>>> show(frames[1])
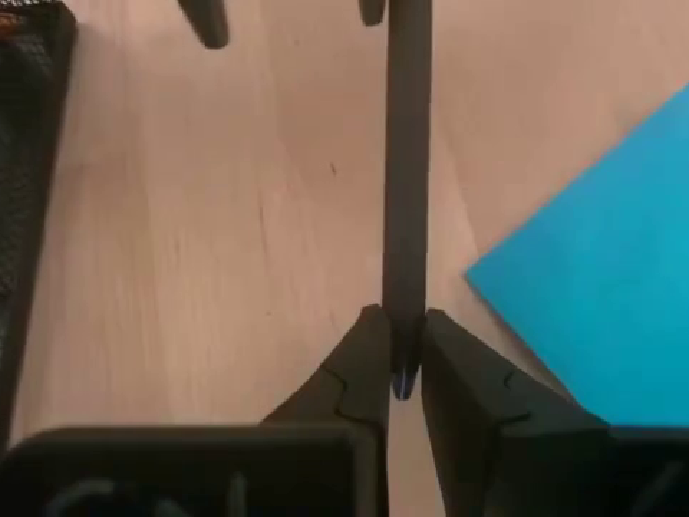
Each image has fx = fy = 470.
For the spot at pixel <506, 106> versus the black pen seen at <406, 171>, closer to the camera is the black pen seen at <406, 171>.
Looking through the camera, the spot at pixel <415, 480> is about 11.6 cm away.
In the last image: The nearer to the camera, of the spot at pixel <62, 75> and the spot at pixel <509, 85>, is the spot at pixel <509, 85>.
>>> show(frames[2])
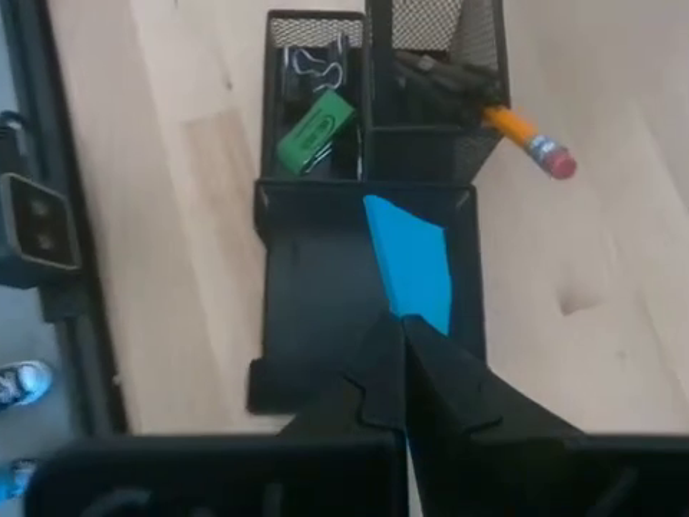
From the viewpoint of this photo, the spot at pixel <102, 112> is 28.8 cm away.
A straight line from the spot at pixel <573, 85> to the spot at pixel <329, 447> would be 31.0 cm long.
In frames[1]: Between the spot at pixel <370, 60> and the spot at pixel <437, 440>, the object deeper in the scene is the spot at pixel <370, 60>.
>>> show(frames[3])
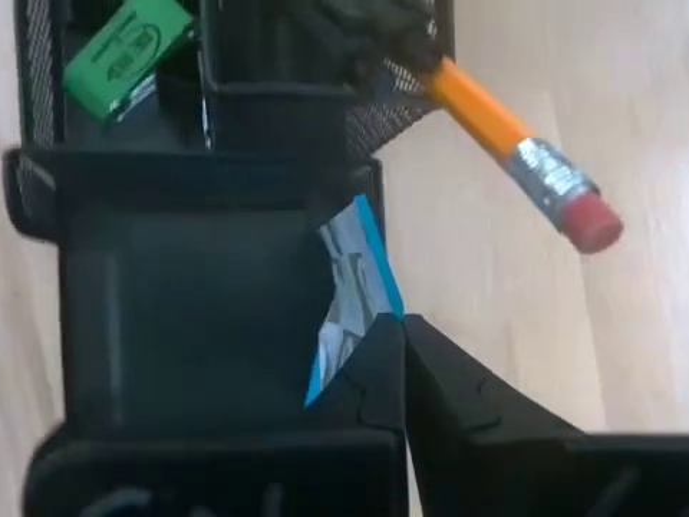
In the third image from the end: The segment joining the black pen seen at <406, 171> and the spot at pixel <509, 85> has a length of 6.2 cm.
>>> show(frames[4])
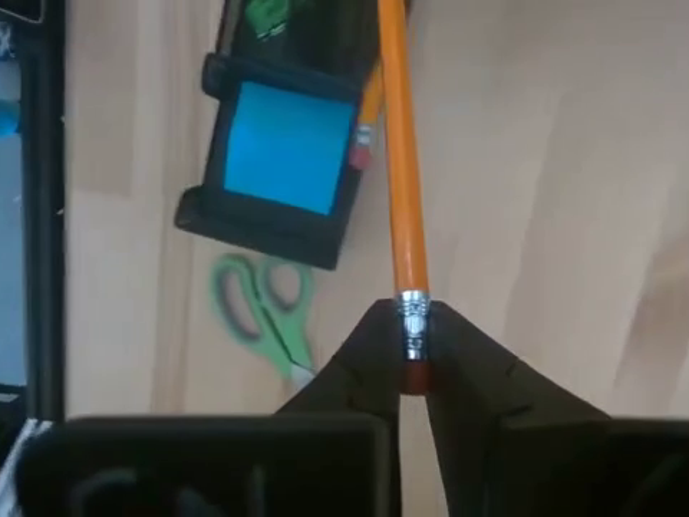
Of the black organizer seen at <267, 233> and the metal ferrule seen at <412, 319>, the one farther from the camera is the black organizer.
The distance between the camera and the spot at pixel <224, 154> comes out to 32.0 cm.
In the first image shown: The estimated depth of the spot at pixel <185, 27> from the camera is 16.5 cm.
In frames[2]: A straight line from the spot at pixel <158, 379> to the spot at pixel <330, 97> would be 18.1 cm long.
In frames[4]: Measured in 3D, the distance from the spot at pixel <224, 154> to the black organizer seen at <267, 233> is 6.1 cm.
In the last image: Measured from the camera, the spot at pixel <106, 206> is 34.4 cm away.
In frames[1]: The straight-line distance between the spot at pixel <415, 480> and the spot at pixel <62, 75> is 17.7 cm.
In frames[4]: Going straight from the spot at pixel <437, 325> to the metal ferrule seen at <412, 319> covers 0.8 cm.
